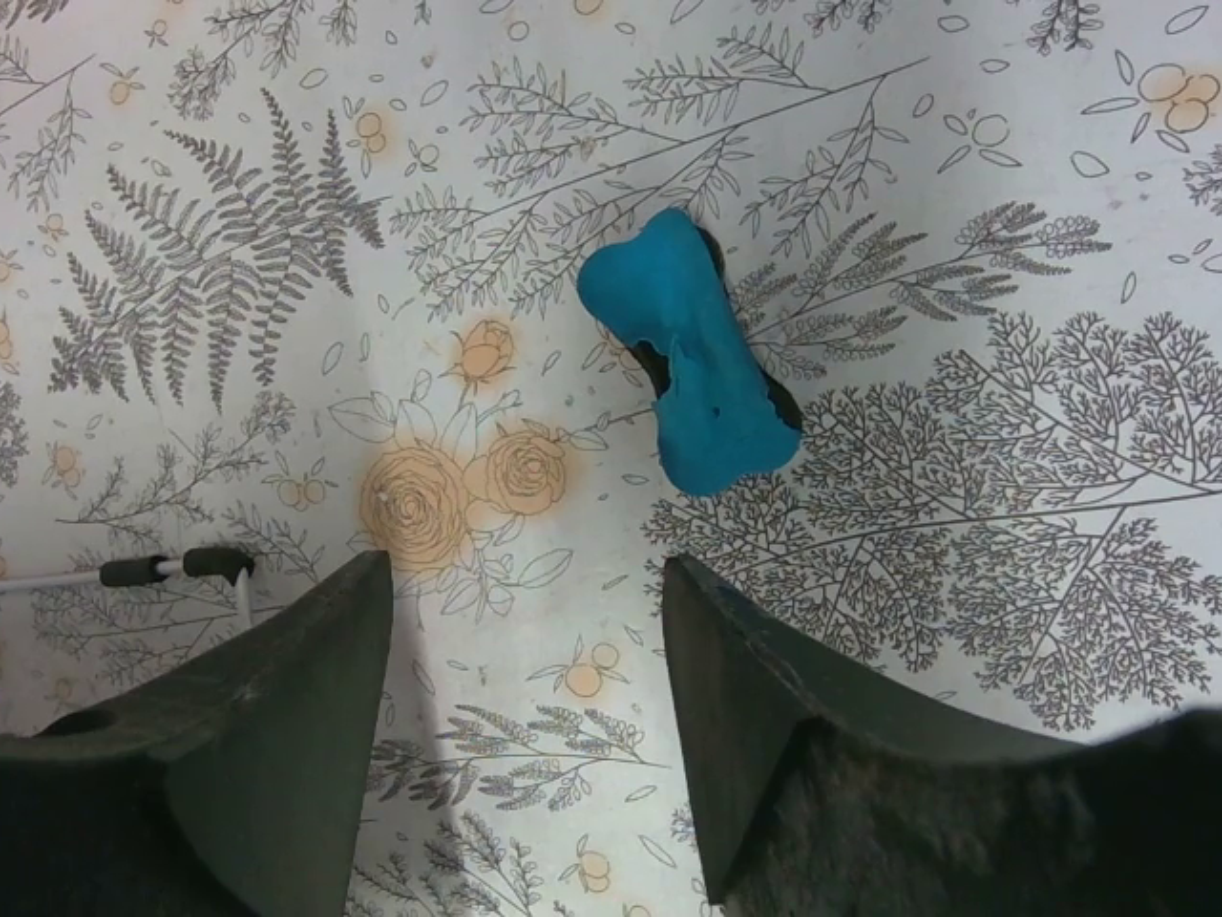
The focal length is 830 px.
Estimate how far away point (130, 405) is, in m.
0.308
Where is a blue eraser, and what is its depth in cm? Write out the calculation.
Pixel: (690, 354)
Opposite edges: (632, 240), (746, 475)
Apparent size = sqrt((746 - 632)**2 + (475 - 240)**2) = 261 px
Physical size ~ 6.8 cm
Depth = focal length * physical size / apparent size = 830 * 6.8 / 261 = 21.6 cm
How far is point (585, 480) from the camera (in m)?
0.251
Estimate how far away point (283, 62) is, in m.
0.274
